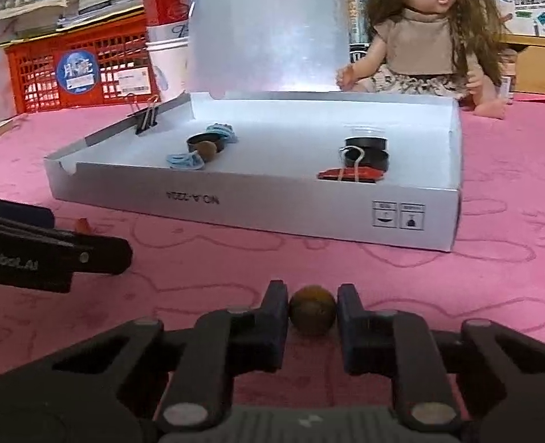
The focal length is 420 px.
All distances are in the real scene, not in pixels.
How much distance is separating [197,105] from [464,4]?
0.35 m

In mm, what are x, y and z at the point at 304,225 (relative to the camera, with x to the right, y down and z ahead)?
(18, 2, 234)

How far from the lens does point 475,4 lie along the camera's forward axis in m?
0.43

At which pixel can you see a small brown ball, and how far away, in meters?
(312, 309), 0.138 meters

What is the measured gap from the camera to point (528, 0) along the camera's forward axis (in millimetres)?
456

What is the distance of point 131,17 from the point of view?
0.58m

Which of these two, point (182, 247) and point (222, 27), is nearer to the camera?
point (182, 247)

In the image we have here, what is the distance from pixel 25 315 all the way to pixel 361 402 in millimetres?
169

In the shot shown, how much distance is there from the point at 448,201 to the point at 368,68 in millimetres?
362

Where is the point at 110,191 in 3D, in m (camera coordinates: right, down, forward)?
(-0.113, -0.019, 0.283)

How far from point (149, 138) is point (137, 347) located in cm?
37.1

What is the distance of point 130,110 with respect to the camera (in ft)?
2.00

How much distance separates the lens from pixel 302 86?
0.54m

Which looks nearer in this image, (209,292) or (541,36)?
(209,292)

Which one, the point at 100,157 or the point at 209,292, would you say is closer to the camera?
the point at 209,292

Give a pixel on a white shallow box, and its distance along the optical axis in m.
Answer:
(258, 202), 0.238 m

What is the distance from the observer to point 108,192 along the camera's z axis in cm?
28.4

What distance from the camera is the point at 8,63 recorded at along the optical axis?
2.278 feet

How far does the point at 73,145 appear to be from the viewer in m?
0.33
